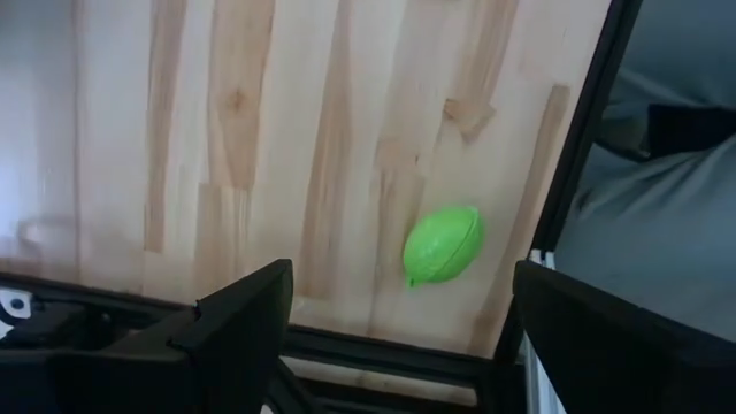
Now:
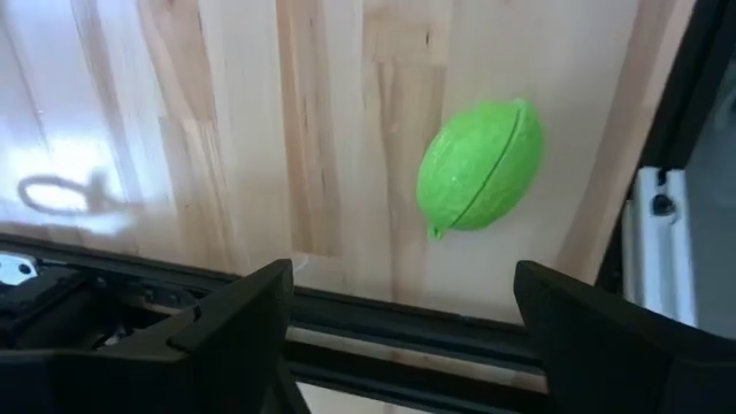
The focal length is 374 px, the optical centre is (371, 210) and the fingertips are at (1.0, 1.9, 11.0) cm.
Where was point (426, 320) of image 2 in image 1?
[391, 349]
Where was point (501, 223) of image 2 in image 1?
[451, 282]
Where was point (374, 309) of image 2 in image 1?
[354, 343]
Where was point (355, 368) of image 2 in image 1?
[332, 394]
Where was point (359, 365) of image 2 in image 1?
[335, 391]
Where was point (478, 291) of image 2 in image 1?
[432, 329]
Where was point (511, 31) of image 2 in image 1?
[467, 163]
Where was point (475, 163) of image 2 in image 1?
[449, 241]
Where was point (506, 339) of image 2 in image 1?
[450, 363]
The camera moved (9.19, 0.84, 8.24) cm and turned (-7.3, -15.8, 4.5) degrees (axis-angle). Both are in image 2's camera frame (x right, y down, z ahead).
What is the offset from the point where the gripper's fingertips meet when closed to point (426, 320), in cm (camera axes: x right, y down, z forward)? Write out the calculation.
Same point in image 1: (391, 349)
Lens distortion: small
Corrected for the turn = (391, 349) rotated by (7.3, 15.8, -4.5) degrees = (505, 297)
Disparity in x = 505 - 426 = 79 px
Pixels from centre = 505 - 371 = 134 px
Depth = (focal length * move right - pixels from centre * move ahead) / disparity = (374 * 9.19 - 134 * 8.24) / 79 = (3437.06 - 1104.16) / 79 = 2332.9 / 79 = 29.5 cm
Right of the camera = (x - centre x) * depth / focal length = (426 - 371) * 29.5 / 374 = 4.3 cm
Down from the camera = (y - centre y) * depth / focal length = (320 - 210) * 29.5 / 374 = 8.7 cm
From the fingertips = (right, down, depth) - fingertips = (4.3, 8.7, 29.5) - (1.0, 1.9, 11.0) = (3.3, 6.8, 18.5) cm
Between the fingers? no
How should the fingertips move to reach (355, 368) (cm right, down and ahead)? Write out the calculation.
Same point in image 1: (332, 394)
Lens distortion: small
Corrected for the turn = (332, 394) rotated by (7.3, 15.8, -4.5) degrees = (448, 338)
Disparity in x = 448 - 355 = 93 px
Pixels from centre = 448 - 371 = 77 px
Depth = (focal length * move right - pixels from centre * move ahead) / disparity = (374 * 9.19 - 77 * 8.24) / 93 = (3437.06 - 634.48) / 93 = 2802.58 / 93 = 30.1 cm
Right of the camera ≈ -1.2 cm
Down from the camera ≈ 12.9 cm
From the fingertips = (right, down, depth) - fingertips = (-1.2, 12.9, 30.1) - (1.0, 1.9, 11.0) = (-2.2, 11.0, 19.1) cm
Between the fingers? no
